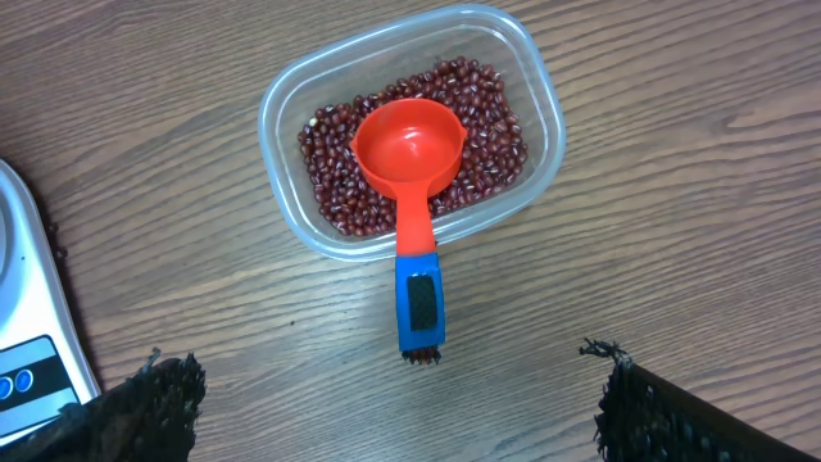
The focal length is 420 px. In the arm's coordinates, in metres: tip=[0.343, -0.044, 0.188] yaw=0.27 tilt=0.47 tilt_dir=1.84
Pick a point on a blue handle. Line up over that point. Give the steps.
Blue handle: at (420, 295)
Going straight down, the gripper lands at: (408, 311)
Offset right in the picture ~ 0.005 m
Offset up in the picture ~ 0.008 m
Picture right, in the arm's axes = (cos(yaw), sin(yaw)) = (cos(0.27), sin(0.27)) = (0.964, 0.267)
Picture up, in the arm's axes = (-sin(yaw), cos(yaw)) = (-0.267, 0.964)
Move = offset right * picture right + offset up * picture up = 0.005 * (0.964, 0.267) + 0.008 * (-0.267, 0.964) = (0.003, 0.009) m
Target = tip + move = (0.343, -0.044) + (0.003, 0.009) = (0.346, -0.035) m
Length of the move = sqrt(0.003**2 + 0.009**2) = 0.009 m
Lined up before moving (within 0.02 m)? 0.009 < 0.02, so yes
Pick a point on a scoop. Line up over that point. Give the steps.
Scoop: at (406, 143)
Going straight down, the gripper lands at: (408, 311)
Offset right in the picture ~ -0.002 m
Offset up in the picture ~ 0.097 m
Picture right, in the arm's axes = (cos(yaw), sin(yaw)) = (cos(0.27), sin(0.27)) = (0.964, 0.267)
Picture up, in the arm's axes = (-sin(yaw), cos(yaw)) = (-0.267, 0.964)
Move = offset right * picture right + offset up * picture up = -0.002 * (0.964, 0.267) + 0.097 * (-0.267, 0.964) = (-0.028, 0.093) m
Target = tip + move = (0.343, -0.044) + (-0.028, 0.093) = (0.315, 0.049) m
Length of the move = sqrt((-0.028)**2 + 0.093**2) = 0.097 m
Lined up before moving (within 0.02 m)? 0.097 >= 0.02, so no
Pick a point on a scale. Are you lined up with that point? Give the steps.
Scale: at (46, 377)
Going straight down, the gripper lands at: (408, 311)
Offset right in the picture ~ -0.242 m
Offset up in the picture ~ -0.058 m
Picture right, in the arm's axes = (cos(yaw), sin(yaw)) = (cos(0.27), sin(0.27)) = (0.964, 0.267)
Picture up, in the arm's axes = (-sin(yaw), cos(yaw)) = (-0.267, 0.964)
Move = offset right * picture right + offset up * picture up = -0.242 * (0.964, 0.267) + (-0.058) * (-0.267, 0.964) = (-0.218, -0.121) m
Target = tip + move = (0.343, -0.044) + (-0.218, -0.121) = (0.125, -0.165) m
Length of the move = sqrt((-0.218)**2 + (-0.121)**2) = 0.249 m
Lined up (within 0.02 m)? 0.249 >= 0.02, so no
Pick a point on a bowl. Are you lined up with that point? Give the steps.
Bowl: at (475, 31)
Going straight down, the gripper lands at: (408, 311)
Offset right in the picture ~ 0.037 m
Offset up in the picture ~ 0.153 m
Picture right, in the arm's axes = (cos(yaw), sin(yaw)) = (cos(0.27), sin(0.27)) = (0.964, 0.267)
Picture up, in the arm's axes = (-sin(yaw), cos(yaw)) = (-0.267, 0.964)
Move = offset right * picture right + offset up * picture up = 0.037 * (0.964, 0.267) + 0.153 * (-0.267, 0.964) = (-0.005, 0.157) m
Target = tip + move = (0.343, -0.044) + (-0.005, 0.157) = (0.338, 0.113) m
Length of the move = sqrt((-0.005)**2 + 0.157**2) = 0.157 m
Lined up (within 0.02 m)? 0.157 >= 0.02, so no
